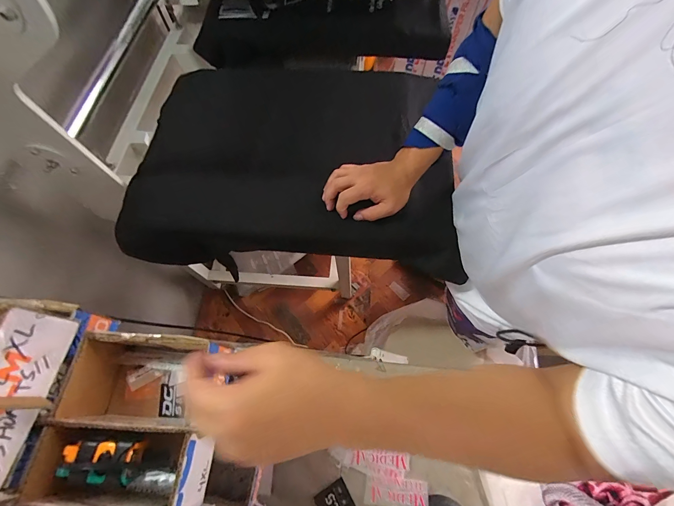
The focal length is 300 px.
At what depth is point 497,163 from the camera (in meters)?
0.291

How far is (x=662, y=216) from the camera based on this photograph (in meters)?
0.157

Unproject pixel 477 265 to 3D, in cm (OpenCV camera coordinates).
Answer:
(18.0, 1.5, 38.3)

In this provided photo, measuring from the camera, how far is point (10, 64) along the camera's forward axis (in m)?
0.396

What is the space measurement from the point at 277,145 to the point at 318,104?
4.97 inches

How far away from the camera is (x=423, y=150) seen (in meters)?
0.451

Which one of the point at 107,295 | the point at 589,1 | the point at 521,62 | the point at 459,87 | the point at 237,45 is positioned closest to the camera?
the point at 589,1

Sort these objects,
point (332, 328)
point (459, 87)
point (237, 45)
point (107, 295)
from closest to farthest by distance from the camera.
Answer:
point (459, 87) < point (237, 45) < point (107, 295) < point (332, 328)

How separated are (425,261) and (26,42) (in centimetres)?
59.2

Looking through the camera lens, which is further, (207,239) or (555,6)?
(207,239)

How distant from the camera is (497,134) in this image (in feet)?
0.919

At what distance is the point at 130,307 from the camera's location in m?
1.108

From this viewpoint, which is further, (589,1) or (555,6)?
(555,6)

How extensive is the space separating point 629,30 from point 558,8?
0.056 metres

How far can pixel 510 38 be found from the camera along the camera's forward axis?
0.807ft

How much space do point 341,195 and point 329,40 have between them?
1.818 ft

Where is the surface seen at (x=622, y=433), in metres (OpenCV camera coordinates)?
(0.194, 0.122, 0.204)

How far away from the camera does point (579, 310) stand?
0.223 meters

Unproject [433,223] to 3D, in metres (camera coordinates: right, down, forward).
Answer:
(0.158, -0.048, 0.492)

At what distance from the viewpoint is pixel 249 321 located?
1.400 metres

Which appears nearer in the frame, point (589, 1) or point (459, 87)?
point (589, 1)

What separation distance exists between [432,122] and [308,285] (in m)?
0.852

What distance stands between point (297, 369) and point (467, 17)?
5.649 ft
